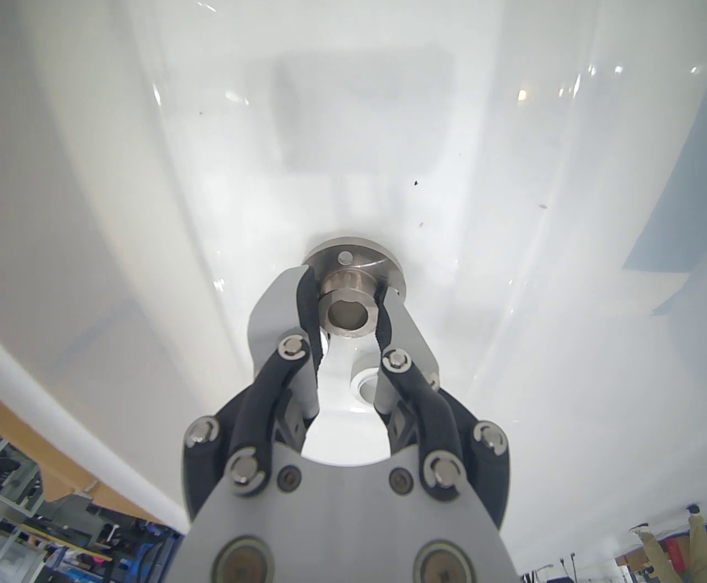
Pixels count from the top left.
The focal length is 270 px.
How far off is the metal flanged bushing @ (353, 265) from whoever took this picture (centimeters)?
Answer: 13 cm
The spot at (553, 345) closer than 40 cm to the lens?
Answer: yes
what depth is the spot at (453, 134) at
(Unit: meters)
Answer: 0.10 m
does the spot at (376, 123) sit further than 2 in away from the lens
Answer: yes
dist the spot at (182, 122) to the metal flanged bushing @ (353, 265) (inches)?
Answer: 4 in
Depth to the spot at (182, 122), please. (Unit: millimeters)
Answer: 110 mm
